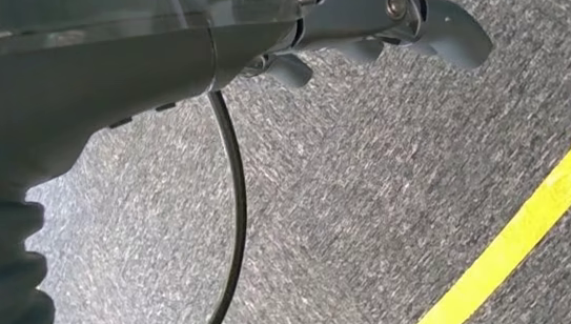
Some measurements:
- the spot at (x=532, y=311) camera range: 52.1 cm
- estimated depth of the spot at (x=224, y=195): 84.4 cm
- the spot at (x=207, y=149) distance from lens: 87.8 cm
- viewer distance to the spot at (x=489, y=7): 57.6 cm
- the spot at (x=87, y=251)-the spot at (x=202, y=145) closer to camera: the spot at (x=202, y=145)
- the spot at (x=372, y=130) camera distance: 66.6 cm
